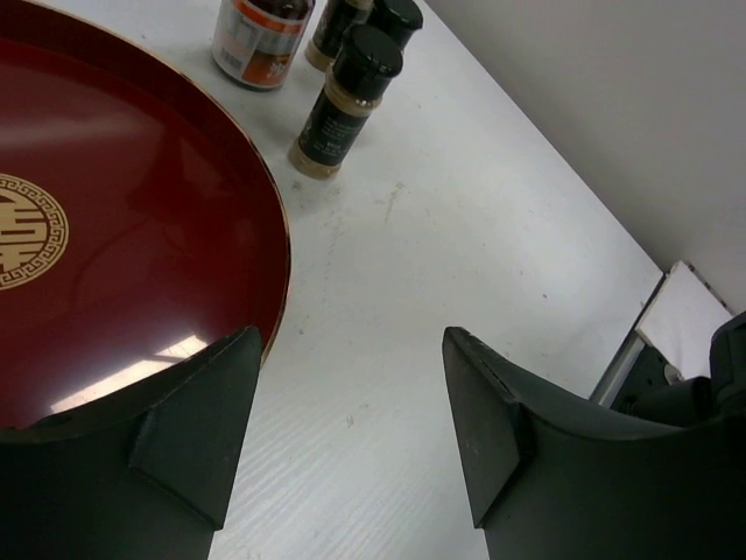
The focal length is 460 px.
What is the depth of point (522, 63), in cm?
59.4
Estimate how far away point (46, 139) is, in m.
0.26
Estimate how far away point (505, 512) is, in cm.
8.5
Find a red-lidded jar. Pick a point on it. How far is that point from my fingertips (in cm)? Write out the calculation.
Where the fingertips would meet: pixel (350, 337), depth ≈ 14.9 cm
Red-lidded jar: pixel (258, 32), depth ≈ 31.8 cm
Ahead = object depth − fingertip depth = 31.8 − 14.9 = 16.9 cm
Right of the fingertips ≈ -7.0 cm
Down from the fingertips ≈ -19.6 cm
Total distance = √(ahead² + right² + down²) = √(16.9² + (-7.0)² + (-19.6)²) = 26.8 cm
